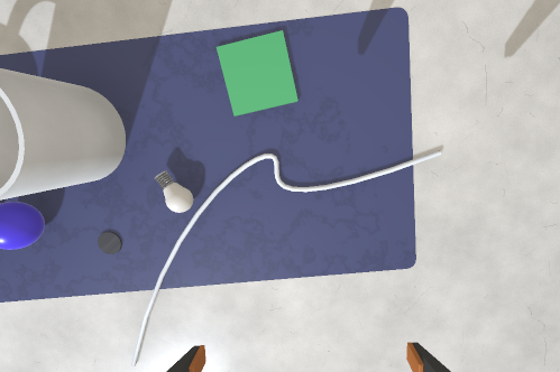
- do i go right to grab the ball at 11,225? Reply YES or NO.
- NO.
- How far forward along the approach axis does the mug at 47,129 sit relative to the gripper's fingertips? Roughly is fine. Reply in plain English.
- The mug at 47,129: 5 centimetres.
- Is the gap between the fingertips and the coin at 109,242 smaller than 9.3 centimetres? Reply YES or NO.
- NO.
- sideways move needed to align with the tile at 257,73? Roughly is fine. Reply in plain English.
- Roughly 4 centimetres to the left.
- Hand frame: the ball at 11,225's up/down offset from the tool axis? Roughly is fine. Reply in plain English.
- Shift 4 centimetres up to line up.
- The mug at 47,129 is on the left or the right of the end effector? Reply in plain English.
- Going by the photo, left.
